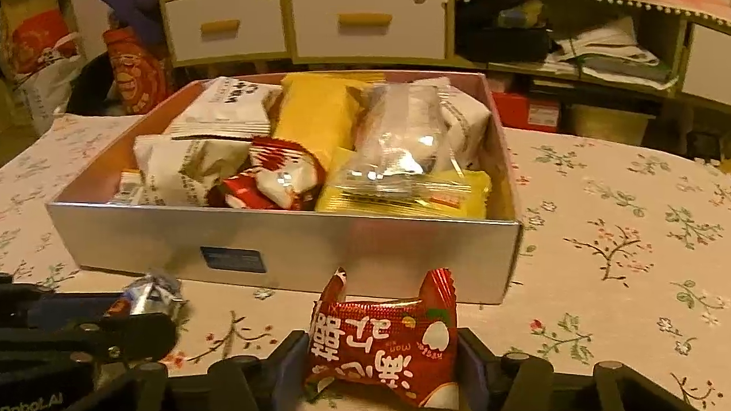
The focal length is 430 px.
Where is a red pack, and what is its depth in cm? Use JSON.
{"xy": [400, 345], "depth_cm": 12.2}
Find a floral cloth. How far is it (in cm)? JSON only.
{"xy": [649, 262], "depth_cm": 20.3}
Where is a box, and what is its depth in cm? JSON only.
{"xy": [238, 247], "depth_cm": 18.3}
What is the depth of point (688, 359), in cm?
15.2
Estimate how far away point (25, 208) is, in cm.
28.7
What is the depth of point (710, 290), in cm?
18.2
